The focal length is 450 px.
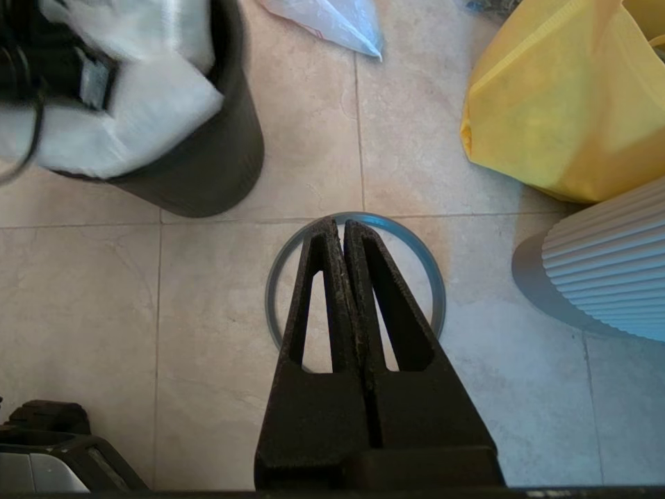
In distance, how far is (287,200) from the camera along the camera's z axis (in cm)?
66.8

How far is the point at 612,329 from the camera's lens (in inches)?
24.45

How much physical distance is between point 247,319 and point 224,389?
0.104 metres

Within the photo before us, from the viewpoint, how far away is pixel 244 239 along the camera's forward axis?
2.152ft

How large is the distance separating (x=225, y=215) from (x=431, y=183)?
0.315 metres

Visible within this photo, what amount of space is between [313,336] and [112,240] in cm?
33.5

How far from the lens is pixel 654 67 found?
0.367m

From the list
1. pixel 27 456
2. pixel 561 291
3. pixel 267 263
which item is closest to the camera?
pixel 27 456

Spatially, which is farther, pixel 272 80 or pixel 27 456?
pixel 272 80

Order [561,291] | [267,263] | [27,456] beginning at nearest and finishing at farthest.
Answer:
[27,456]
[561,291]
[267,263]

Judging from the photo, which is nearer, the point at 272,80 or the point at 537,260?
the point at 537,260

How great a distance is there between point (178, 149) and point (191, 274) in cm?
28.5

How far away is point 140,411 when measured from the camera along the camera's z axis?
0.604 m

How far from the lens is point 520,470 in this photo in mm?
620

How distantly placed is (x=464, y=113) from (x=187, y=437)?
0.625m

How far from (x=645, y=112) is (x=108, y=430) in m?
0.730

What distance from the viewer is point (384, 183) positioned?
0.676 m

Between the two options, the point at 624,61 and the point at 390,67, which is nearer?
the point at 624,61

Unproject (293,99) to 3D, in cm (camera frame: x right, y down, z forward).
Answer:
(-6.3, -23.6, 69.3)

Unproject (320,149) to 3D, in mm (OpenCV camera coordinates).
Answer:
(-20, -155, 682)

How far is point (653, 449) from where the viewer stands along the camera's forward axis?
2.095 feet

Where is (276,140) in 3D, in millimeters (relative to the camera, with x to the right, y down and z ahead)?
(-88, -170, 682)

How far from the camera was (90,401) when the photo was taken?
602 millimetres
